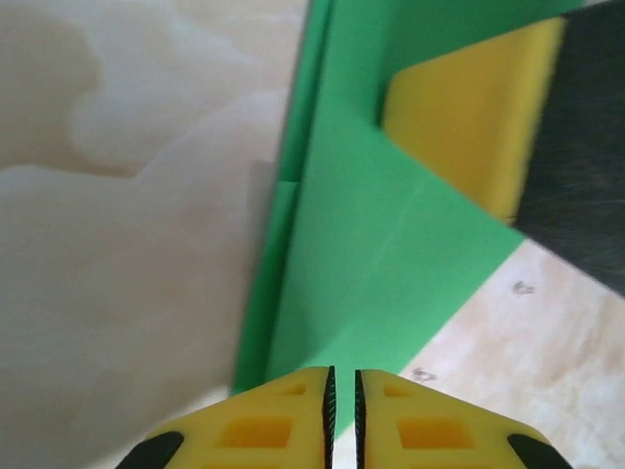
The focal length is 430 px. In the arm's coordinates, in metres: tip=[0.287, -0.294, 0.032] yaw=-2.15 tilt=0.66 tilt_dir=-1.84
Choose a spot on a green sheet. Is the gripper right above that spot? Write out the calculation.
Green sheet: at (391, 249)
Spot straight below the gripper: (302, 352)
Gap right in the image ~ 0.027 m
Gap up in the image ~ 0.023 m
Image right, in the arm's axes = (cos(yaw), sin(yaw)) = (cos(-2.15), sin(-2.15)) = (-0.547, -0.837)
Image up, in the arm's axes = (-sin(yaw), cos(yaw)) = (0.837, -0.547)
Move = gap right * image right + gap up * image up = 0.027 * (-0.547, -0.837) + 0.023 * (0.837, -0.547) = (0.004, -0.035) m
Target = tip + move = (0.287, -0.294) + (0.004, -0.035) = (0.291, -0.329) m
Length of the move = sqrt(0.004**2 + (-0.035)**2) = 0.035 m
Lined up (within 0.02 m)? 0.035 >= 0.02, so no
